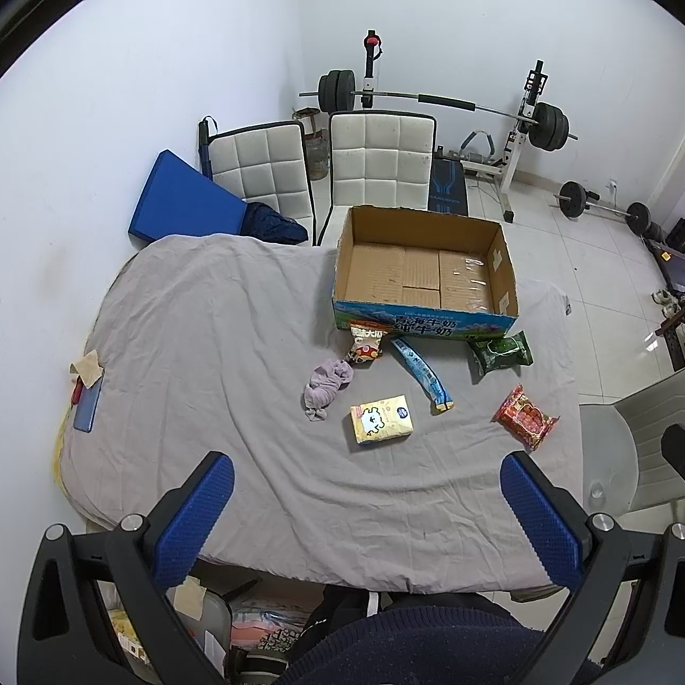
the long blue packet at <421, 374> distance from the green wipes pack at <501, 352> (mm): 164
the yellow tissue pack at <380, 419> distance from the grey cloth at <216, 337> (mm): 358
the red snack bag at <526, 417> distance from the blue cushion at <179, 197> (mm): 1056
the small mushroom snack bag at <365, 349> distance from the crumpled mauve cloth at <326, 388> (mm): 95
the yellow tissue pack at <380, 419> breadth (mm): 66
